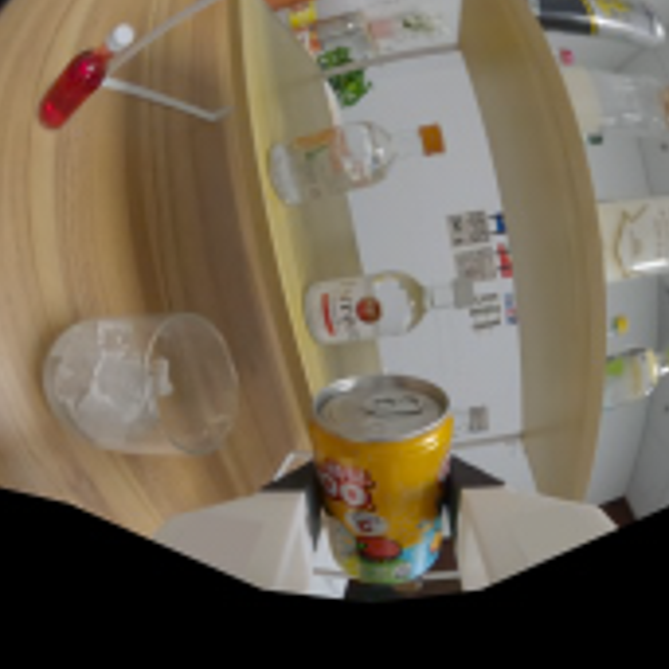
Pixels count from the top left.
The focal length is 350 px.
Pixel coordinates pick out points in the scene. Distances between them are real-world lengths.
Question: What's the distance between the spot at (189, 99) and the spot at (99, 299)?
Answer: Best guess: 10.5 inches.

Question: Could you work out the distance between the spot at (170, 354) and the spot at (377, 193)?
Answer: I get 74.0 inches.

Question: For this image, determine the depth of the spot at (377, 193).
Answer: About 72.3 inches.

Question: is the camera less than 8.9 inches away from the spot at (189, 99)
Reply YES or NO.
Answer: NO

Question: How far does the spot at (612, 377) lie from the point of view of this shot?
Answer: Depth: 6.4 inches.

